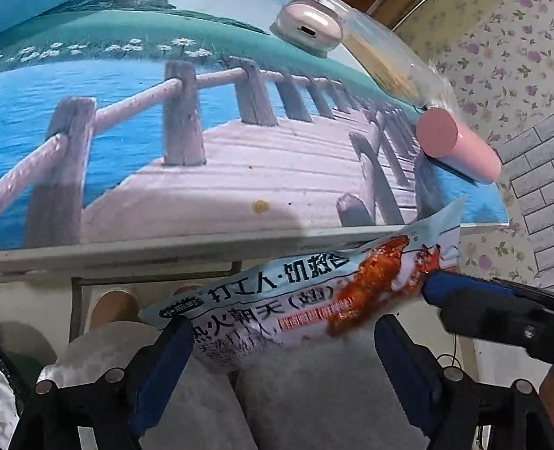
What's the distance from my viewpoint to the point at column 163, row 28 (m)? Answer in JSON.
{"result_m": 0.099}

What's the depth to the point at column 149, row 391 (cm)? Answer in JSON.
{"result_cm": 6.4}

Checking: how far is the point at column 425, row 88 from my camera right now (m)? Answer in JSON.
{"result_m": 0.174}

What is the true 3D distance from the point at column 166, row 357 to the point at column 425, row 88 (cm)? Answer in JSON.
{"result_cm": 23.6}

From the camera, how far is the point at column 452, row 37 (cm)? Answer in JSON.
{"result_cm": 90.6}

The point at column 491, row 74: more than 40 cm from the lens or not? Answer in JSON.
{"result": true}

